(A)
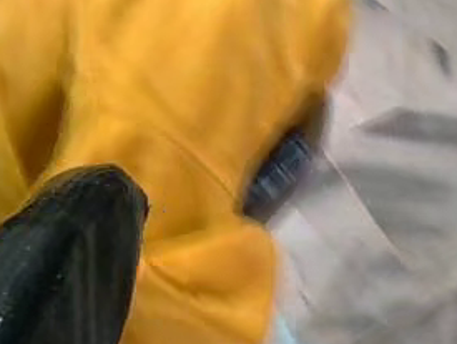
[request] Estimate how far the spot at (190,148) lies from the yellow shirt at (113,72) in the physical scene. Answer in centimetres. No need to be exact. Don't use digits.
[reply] Four centimetres
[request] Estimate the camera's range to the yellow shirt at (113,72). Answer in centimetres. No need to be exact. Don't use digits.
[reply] Twenty-seven centimetres
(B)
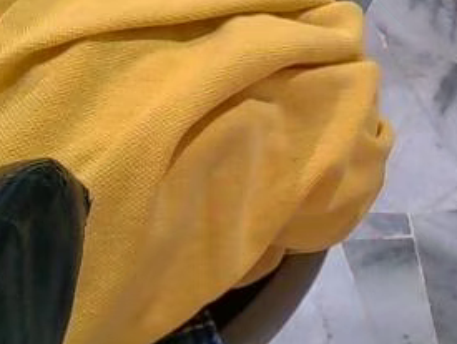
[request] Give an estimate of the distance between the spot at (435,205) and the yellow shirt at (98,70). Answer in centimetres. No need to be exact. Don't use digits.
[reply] Ninety-nine centimetres
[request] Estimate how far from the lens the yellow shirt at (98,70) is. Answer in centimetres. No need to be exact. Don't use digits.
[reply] Twenty centimetres
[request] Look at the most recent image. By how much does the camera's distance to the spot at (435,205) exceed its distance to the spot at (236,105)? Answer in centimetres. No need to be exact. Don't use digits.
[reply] Eighty-nine centimetres
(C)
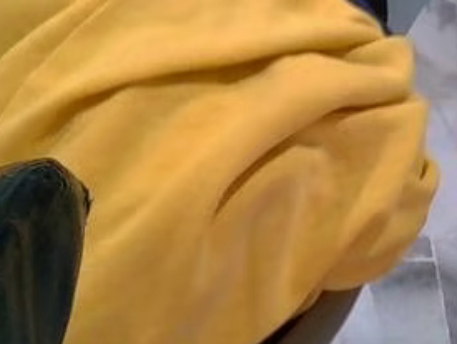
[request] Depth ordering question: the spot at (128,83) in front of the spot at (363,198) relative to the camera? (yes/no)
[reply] Yes
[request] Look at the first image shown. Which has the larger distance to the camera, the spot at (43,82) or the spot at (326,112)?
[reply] The spot at (326,112)
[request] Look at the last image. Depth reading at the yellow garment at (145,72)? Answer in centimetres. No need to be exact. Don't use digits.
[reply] Twenty centimetres
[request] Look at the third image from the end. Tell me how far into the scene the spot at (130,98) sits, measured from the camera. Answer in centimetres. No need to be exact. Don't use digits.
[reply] Twenty-seven centimetres
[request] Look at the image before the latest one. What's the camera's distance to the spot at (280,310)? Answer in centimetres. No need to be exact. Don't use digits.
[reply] Twenty-nine centimetres
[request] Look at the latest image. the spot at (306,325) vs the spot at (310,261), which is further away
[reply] The spot at (306,325)
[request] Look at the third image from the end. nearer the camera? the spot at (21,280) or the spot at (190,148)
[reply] The spot at (21,280)
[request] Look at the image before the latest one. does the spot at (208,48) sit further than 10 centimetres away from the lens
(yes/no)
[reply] Yes
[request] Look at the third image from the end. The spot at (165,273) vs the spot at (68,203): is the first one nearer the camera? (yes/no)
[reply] No
